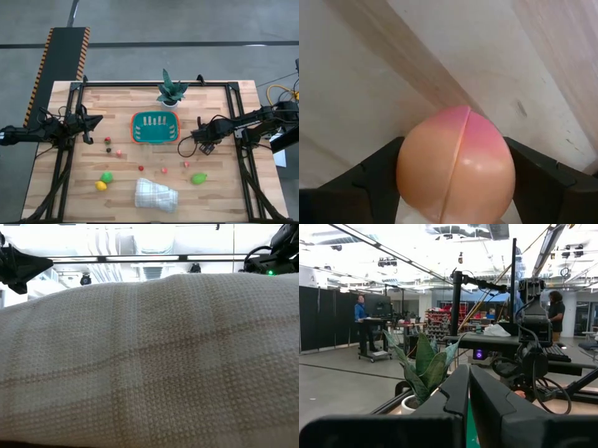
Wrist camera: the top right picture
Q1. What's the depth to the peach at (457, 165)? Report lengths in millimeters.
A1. 80 mm

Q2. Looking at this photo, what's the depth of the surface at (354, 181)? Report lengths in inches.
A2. 2.4 in

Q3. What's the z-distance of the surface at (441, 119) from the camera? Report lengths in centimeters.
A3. 9.5 cm

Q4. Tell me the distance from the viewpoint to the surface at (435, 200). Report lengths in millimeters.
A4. 81 mm

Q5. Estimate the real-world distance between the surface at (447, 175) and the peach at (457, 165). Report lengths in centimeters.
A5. 0.5 cm

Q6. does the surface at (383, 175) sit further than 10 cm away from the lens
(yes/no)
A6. no

